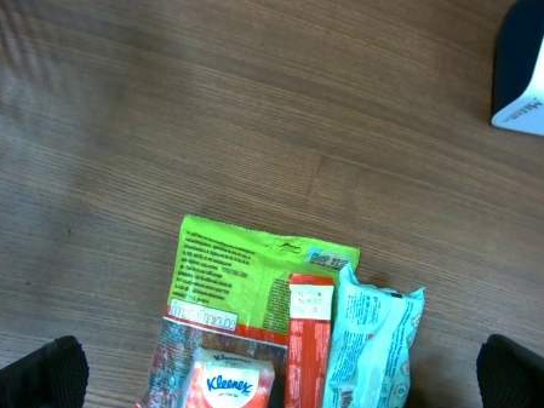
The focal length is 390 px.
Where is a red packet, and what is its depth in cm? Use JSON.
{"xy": [311, 288], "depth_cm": 28.9}
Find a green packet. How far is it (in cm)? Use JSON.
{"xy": [236, 260], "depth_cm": 28.6}
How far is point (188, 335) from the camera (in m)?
0.271
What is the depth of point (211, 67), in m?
0.317
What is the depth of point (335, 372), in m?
0.286
